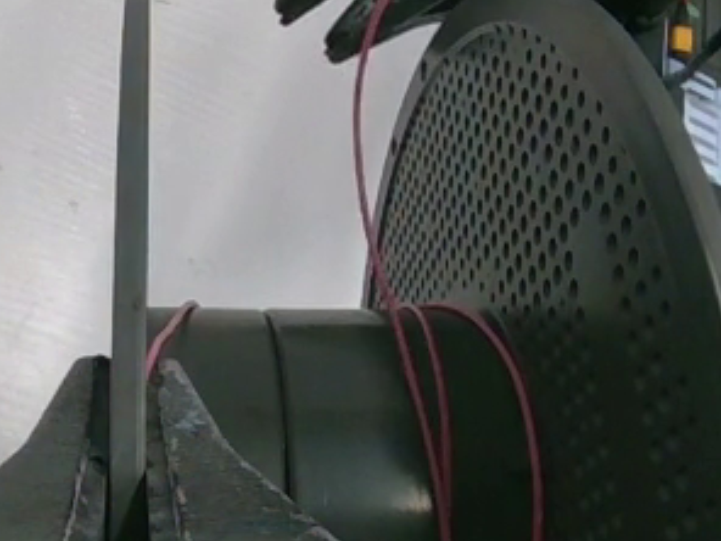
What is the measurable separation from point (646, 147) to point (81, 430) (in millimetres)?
79

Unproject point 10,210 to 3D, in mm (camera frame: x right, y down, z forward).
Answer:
(-137, -23, 399)

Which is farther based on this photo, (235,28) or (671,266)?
(235,28)

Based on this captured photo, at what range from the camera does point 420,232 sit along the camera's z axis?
224 mm

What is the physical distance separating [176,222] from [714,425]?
0.332m

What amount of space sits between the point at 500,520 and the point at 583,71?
67 mm

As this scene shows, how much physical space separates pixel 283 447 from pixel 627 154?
64mm

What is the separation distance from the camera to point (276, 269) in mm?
444

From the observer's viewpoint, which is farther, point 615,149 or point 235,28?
point 235,28

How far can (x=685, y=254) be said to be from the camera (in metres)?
0.130

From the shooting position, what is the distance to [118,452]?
10.5 cm

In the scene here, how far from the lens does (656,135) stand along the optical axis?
0.141m

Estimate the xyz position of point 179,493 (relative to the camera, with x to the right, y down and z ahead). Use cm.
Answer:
(-1.6, 2.0, 9.4)

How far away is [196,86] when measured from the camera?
46.5 cm

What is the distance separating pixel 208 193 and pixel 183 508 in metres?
0.361

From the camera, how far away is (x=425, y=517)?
0.550ft

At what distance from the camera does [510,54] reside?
184 mm

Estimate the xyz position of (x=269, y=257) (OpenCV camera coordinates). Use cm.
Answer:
(-4.0, -0.6, 44.4)

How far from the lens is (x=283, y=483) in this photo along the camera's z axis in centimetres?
16.0
